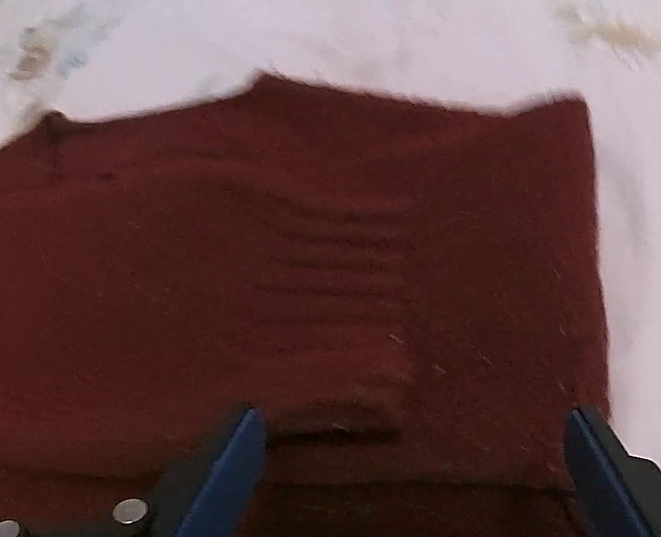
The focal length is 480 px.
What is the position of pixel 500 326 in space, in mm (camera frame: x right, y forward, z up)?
(60, 164, -21)

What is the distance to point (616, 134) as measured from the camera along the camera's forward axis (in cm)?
20.9

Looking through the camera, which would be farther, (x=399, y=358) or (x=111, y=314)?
(x=111, y=314)

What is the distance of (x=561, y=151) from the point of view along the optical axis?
0.589 ft

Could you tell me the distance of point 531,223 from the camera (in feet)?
0.568

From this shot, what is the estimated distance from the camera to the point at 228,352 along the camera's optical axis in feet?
0.626

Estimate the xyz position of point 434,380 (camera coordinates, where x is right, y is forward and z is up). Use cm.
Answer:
(3.6, 16.5, -4.0)

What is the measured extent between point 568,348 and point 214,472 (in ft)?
0.413

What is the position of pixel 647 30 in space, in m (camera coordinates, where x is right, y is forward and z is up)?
(0.202, 0.241, 0.164)

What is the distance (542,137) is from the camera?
184 mm

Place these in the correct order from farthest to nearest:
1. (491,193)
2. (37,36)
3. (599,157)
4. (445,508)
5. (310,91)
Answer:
(37,36)
(310,91)
(599,157)
(491,193)
(445,508)

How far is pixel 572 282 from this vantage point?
0.528ft

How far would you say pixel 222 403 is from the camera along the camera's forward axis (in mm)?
182

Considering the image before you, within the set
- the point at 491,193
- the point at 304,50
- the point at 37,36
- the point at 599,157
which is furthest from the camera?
the point at 37,36

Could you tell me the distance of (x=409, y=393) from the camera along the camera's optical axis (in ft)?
0.542

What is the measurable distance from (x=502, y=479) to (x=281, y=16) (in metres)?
0.323

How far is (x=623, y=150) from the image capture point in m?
0.204

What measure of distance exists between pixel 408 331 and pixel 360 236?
4.5 centimetres

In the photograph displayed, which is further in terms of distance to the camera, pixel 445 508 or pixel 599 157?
pixel 599 157

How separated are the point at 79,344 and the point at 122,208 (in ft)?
0.243

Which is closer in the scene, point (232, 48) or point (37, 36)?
point (232, 48)

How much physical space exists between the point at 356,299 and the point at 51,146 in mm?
254

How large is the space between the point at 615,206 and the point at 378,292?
0.388ft
